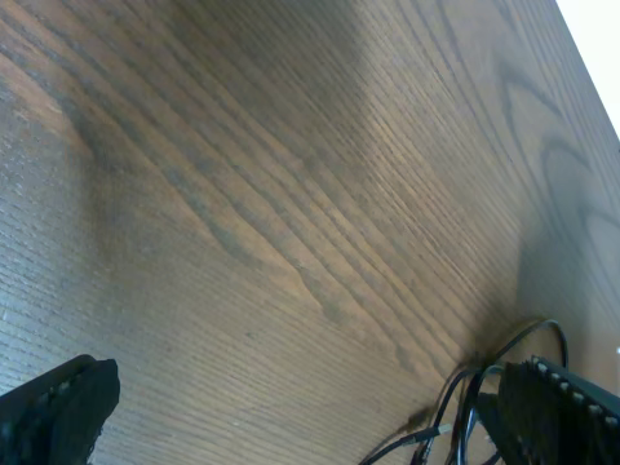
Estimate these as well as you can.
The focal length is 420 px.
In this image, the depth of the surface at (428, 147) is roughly 30.9 centimetres.
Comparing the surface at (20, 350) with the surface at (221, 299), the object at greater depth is the surface at (221, 299).
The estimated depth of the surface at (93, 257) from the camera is 19.9 centimetres.
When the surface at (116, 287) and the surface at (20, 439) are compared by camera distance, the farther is the surface at (116, 287).
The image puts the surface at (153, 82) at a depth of 20.4 centimetres.
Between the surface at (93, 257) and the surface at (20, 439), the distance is 14.2 centimetres.
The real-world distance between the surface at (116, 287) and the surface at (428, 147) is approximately 22.7 centimetres.
